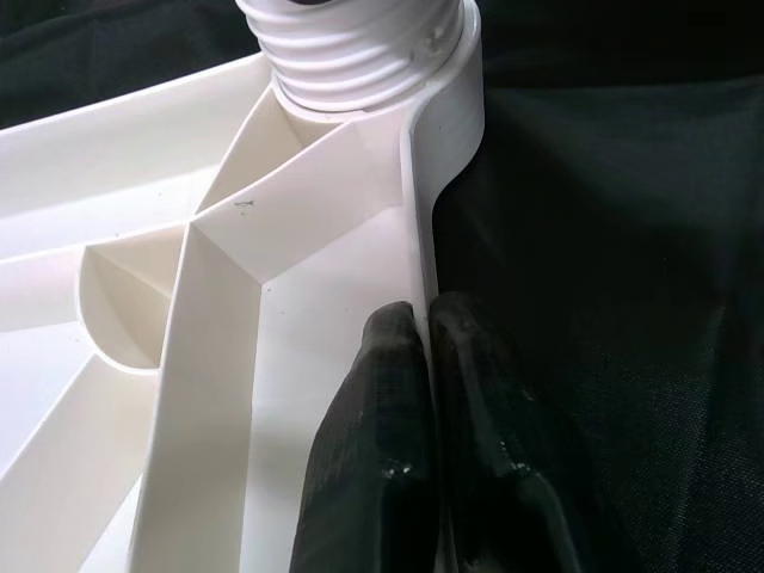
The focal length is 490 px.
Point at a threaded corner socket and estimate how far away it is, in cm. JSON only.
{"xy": [357, 47], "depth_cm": 11.6}
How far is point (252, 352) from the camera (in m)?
0.143
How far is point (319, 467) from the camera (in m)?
0.065
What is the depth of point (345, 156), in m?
0.133
